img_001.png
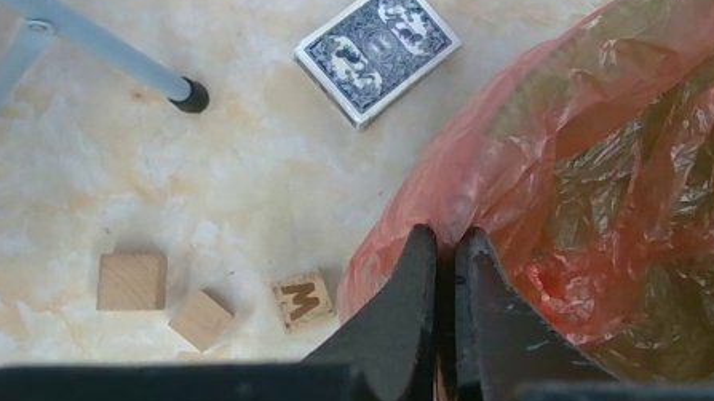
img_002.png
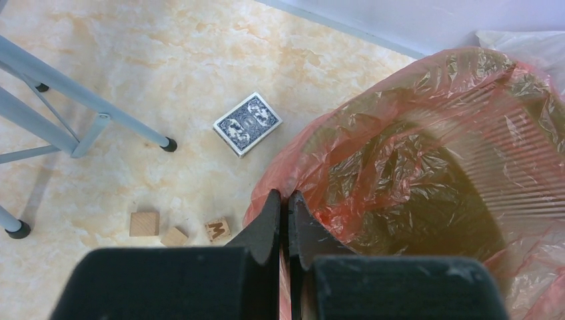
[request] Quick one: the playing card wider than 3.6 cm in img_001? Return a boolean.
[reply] True
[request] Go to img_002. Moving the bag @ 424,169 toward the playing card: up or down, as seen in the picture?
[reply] up
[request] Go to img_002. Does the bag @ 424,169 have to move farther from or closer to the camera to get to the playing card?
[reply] farther
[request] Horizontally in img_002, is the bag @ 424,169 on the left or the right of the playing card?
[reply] right
